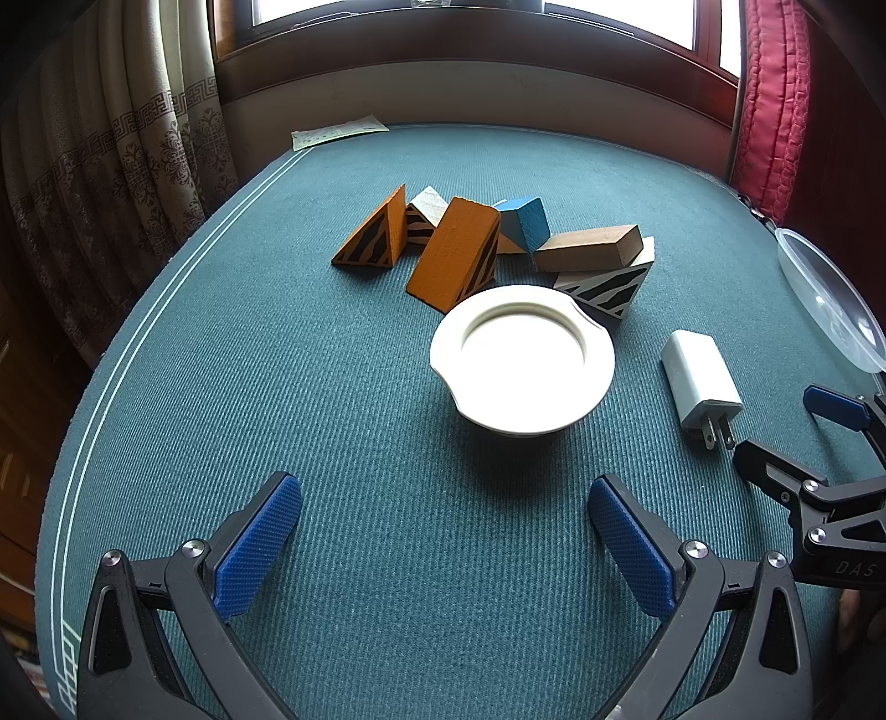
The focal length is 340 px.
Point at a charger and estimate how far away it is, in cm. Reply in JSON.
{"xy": [702, 388], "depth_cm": 11.3}
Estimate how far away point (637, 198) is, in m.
0.280
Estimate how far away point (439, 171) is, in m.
0.293
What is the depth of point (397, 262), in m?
0.195
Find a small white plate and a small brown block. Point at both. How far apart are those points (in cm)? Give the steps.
Small white plate: pixel (524, 363), depth ≈ 12.1 cm
Small brown block: pixel (457, 263), depth ≈ 16.3 cm
Gap in the image plane ≈ 5.6 cm
Depth gap = 16.3 − 12.1 = 4.2 cm
Straight-line distance = √(gap in the image plane² + depth gap²) = √(5.6² + 4.2²) = 7.0 cm
